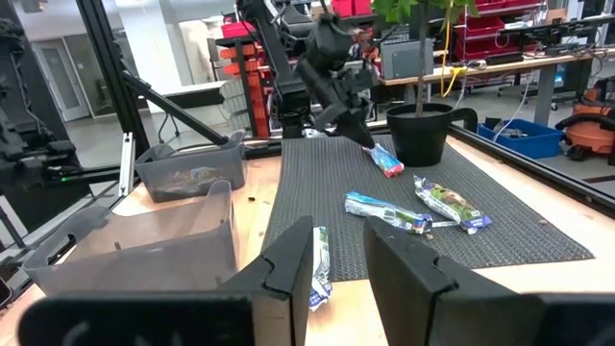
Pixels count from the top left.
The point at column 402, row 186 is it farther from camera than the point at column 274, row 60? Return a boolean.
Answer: False
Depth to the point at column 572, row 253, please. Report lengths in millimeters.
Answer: Approximately 329 millimetres.
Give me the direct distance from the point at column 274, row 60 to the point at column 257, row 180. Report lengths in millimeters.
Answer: Approximately 277 millimetres.
